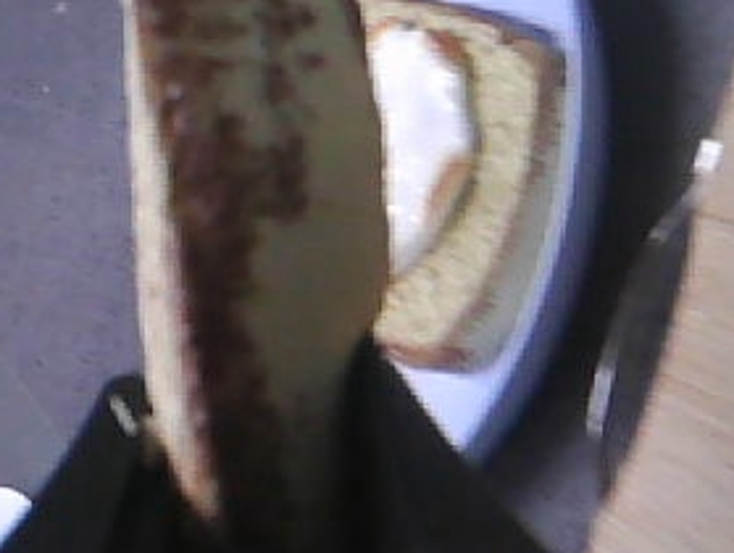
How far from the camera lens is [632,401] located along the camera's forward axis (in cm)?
33.3

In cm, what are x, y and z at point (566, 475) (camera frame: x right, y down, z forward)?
(5.1, 5.0, 35.1)

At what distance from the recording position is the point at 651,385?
32.8cm

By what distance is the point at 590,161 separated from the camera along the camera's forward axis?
0.336 metres

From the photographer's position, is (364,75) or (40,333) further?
(40,333)

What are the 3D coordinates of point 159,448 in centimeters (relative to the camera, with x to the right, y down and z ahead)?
(-1.5, 1.3, 9.8)

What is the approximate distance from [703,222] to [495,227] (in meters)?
0.063

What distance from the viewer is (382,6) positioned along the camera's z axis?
430 millimetres

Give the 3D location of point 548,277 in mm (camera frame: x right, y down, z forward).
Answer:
(45, 0, 330)

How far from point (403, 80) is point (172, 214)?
30.7 centimetres

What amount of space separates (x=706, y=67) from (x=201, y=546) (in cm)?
27.4

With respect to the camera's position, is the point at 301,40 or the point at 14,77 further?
the point at 14,77

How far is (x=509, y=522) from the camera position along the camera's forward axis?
3.53 inches

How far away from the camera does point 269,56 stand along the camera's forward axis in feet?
0.319

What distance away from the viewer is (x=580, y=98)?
13.17 inches

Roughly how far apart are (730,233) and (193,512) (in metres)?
0.226

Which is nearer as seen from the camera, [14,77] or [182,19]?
[182,19]

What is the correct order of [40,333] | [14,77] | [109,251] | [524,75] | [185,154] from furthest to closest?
[14,77] > [40,333] > [109,251] > [524,75] > [185,154]

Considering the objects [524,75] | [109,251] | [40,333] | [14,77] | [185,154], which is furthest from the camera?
[14,77]

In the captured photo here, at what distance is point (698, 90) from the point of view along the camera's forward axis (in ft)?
1.130

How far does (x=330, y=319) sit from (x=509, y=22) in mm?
301

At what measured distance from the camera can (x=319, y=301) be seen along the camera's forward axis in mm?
99
